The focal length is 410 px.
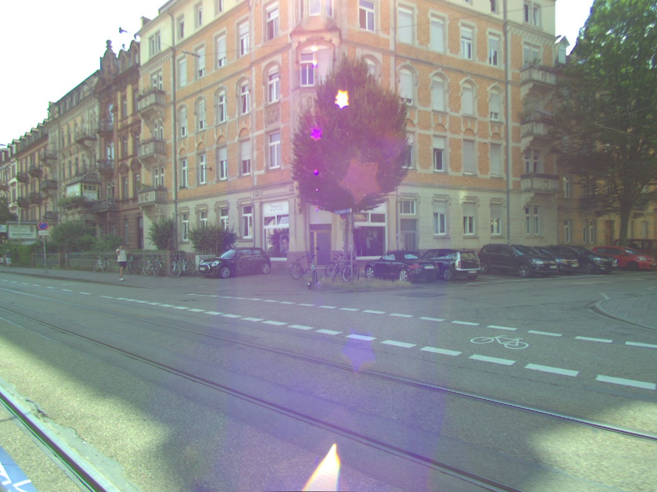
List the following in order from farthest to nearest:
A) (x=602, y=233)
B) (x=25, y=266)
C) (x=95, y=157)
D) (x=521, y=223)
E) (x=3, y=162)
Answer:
(x=3, y=162), (x=95, y=157), (x=25, y=266), (x=602, y=233), (x=521, y=223)

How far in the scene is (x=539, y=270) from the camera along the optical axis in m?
20.4

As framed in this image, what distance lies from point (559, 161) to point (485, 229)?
31.8ft

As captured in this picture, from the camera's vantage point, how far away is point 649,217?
38.3m

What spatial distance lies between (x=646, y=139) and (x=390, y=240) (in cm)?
1602

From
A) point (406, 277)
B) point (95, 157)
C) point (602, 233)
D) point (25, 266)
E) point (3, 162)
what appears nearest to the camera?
point (406, 277)

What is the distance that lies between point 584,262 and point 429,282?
11.1 metres

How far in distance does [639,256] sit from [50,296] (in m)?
31.3

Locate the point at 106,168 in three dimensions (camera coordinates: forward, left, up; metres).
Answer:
(38.30, 21.11, 7.23)

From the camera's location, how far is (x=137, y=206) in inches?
1304

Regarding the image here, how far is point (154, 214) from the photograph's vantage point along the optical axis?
33465mm

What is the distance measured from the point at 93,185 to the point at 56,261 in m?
10.9

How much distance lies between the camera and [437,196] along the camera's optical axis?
26152mm

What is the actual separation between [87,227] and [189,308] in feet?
101

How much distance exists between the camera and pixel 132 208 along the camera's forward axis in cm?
3587

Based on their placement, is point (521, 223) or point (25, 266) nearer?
point (521, 223)

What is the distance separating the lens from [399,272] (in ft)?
58.4

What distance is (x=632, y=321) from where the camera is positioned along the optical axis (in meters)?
8.62

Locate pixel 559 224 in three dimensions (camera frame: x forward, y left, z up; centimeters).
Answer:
(3197, -1764, 161)

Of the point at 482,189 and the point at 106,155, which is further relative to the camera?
the point at 106,155

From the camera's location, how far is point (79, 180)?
134 ft

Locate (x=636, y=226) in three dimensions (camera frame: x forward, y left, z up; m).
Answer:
(37.25, -27.22, 1.69)

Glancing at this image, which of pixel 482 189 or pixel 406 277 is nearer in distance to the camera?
pixel 406 277
